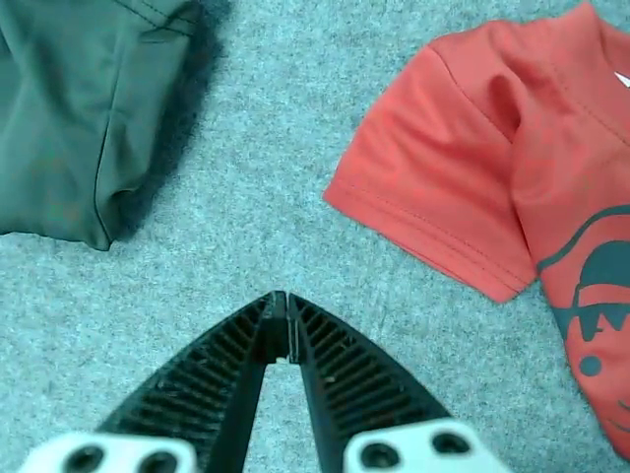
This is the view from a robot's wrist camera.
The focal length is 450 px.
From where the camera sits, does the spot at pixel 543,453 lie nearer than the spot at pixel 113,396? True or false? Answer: true
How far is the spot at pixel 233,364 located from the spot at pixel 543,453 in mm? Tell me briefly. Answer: Roughly 219 mm in a straight line.
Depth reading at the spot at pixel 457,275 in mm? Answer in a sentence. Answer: It's roughly 233 mm from the lens.
